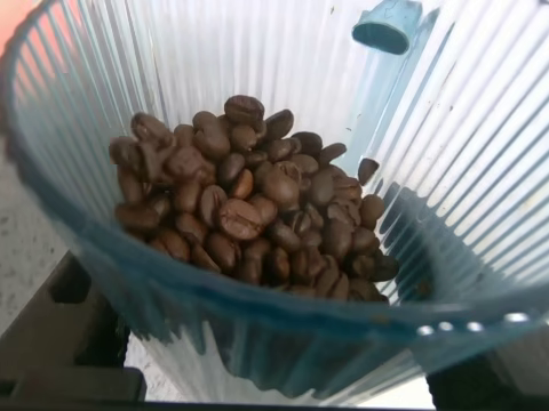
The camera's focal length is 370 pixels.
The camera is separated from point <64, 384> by 6 cm.
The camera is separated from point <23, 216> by 16 cm.
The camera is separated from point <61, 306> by 7 cm.
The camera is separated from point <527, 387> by 7 cm.
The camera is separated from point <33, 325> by 7 cm.
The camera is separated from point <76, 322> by 7 cm.
